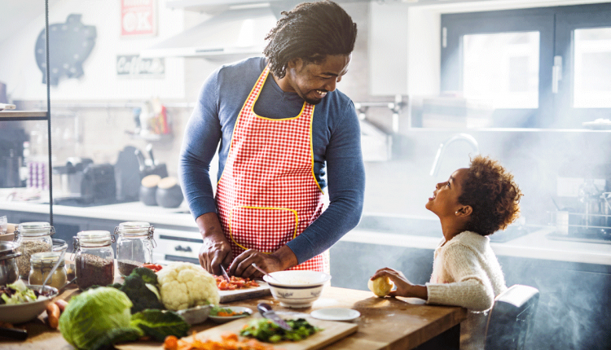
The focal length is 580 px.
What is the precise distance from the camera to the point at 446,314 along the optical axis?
1210 mm

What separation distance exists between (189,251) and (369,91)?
52.1 inches

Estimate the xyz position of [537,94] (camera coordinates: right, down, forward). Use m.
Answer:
(1.22, -0.43, 3.08)

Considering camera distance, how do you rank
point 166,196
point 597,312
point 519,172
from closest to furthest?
1. point 597,312
2. point 519,172
3. point 166,196

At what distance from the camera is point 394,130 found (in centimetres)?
326

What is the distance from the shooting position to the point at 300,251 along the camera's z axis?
1.56 meters

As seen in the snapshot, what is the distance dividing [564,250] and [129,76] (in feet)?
10.3

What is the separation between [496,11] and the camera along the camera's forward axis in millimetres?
3092

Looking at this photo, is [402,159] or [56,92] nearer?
[402,159]

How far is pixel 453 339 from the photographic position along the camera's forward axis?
1.27 meters

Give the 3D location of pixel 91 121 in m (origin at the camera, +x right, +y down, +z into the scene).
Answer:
(-1.59, -0.40, 4.34)

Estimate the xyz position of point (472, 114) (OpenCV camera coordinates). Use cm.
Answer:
(88, -32, 306)

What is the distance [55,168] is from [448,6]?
2.70 metres

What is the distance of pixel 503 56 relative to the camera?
10.3ft

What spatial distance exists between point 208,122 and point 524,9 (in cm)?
202

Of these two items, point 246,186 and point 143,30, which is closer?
point 246,186

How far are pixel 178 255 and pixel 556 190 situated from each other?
200 cm

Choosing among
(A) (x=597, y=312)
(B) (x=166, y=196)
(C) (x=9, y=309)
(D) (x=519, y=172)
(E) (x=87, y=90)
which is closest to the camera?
(C) (x=9, y=309)

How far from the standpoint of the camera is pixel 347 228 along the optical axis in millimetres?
1661

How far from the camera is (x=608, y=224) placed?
8.32ft

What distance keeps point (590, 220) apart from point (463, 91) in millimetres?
1027

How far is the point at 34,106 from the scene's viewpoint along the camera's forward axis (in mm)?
4508

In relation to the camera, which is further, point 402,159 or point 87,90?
point 87,90
